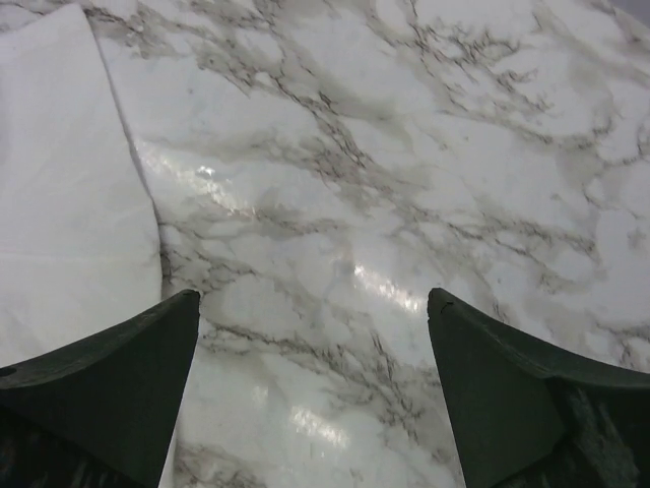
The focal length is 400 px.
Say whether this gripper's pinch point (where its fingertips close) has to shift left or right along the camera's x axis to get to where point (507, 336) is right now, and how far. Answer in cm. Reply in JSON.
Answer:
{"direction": "right", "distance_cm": 4.9}

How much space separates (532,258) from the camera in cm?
32.8

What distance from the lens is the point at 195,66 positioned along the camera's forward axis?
318 millimetres

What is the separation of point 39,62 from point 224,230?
19.7cm

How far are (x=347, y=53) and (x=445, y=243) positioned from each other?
175mm

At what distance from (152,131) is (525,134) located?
304mm

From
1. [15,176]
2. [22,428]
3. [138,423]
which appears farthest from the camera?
[15,176]

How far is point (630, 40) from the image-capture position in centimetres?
33.7

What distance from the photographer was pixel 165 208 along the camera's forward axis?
31.3 centimetres

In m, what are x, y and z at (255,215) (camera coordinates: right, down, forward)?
(-0.057, -0.025, 0.317)

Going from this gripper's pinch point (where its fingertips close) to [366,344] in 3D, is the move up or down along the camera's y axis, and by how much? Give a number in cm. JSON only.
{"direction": "down", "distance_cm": 5.9}

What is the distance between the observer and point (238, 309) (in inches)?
12.33

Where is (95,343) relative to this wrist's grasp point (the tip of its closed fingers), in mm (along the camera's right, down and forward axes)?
(-50, 4, -54)

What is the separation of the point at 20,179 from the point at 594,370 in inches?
14.73

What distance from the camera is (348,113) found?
1.061 feet

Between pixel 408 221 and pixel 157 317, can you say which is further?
pixel 408 221

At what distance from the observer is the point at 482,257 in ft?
1.07

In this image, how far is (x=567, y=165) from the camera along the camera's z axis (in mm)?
332

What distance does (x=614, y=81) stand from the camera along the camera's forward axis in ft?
1.10

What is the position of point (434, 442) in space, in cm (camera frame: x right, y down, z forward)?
(8.6, 16.0, 32.2)

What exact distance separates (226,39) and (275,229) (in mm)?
159

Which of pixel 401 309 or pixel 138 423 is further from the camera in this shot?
pixel 401 309

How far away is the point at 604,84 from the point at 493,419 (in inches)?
14.20

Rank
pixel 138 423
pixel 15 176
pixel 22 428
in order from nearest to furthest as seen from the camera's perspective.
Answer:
1. pixel 22 428
2. pixel 138 423
3. pixel 15 176

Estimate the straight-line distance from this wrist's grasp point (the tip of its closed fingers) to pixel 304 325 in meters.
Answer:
0.17

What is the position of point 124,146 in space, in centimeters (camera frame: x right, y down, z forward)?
(-16.0, -7.8, 31.1)

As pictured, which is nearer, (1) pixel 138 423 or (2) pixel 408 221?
(1) pixel 138 423
